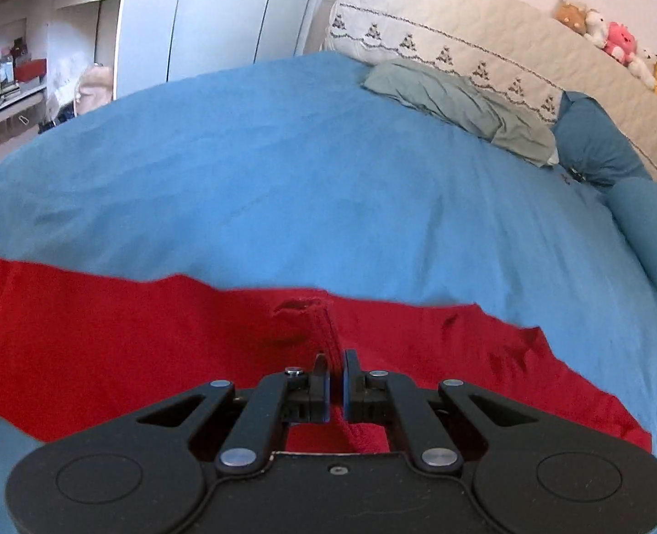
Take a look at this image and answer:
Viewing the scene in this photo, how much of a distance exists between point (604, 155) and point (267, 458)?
1364 mm

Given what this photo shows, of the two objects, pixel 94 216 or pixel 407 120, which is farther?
pixel 407 120

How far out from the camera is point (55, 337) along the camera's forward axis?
171 millimetres

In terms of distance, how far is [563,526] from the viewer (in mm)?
32

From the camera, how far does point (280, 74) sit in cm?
74.0

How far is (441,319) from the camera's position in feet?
0.90

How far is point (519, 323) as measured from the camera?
0.984 feet

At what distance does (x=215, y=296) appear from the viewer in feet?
0.78

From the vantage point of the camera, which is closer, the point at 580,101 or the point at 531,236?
the point at 531,236

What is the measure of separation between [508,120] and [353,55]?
27.24 inches

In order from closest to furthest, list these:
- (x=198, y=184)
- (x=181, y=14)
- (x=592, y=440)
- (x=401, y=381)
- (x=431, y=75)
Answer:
(x=592, y=440) → (x=401, y=381) → (x=198, y=184) → (x=181, y=14) → (x=431, y=75)

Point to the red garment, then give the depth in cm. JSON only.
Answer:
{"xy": [114, 339], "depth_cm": 18.9}

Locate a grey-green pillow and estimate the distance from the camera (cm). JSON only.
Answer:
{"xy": [457, 102], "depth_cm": 84.3}

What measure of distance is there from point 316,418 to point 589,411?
293 millimetres

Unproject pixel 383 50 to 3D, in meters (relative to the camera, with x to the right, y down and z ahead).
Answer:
(0.204, -0.859, 1.121)

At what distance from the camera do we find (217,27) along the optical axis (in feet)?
2.60

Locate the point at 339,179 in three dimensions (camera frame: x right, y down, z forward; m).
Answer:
(0.014, -0.110, 0.415)

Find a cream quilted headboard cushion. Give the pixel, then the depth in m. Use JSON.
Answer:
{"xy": [480, 51], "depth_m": 1.003}

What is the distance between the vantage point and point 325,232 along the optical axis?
32.8 cm

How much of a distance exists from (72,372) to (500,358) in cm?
32.7
